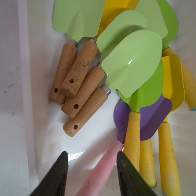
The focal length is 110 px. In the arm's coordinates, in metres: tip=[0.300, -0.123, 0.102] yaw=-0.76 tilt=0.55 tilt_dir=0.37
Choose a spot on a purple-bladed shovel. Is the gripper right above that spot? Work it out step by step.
Purple-bladed shovel: at (153, 118)
Spot straight below the gripper: (79, 131)
Offset right in the picture ≈ 0.120 m
Offset up in the picture ≈ 0.017 m
Picture right, in the arm's axes = (cos(yaw), sin(yaw)) = (cos(-0.76), sin(-0.76)) = (0.725, -0.689)
Picture up, in the arm's axes = (-sin(yaw), cos(yaw)) = (0.689, 0.725)
Move = offset right * picture right + offset up * picture up = 0.120 * (0.725, -0.689) + 0.017 * (0.689, 0.725) = (0.099, -0.070) m
Goal = tip + move = (0.300, -0.123) + (0.099, -0.070) = (0.399, -0.193) m
Distance to move = sqrt(0.099^2 + (-0.070)^2) = 0.121 m
Lined up (within 0.02 m)? 0.121 >= 0.02, so no
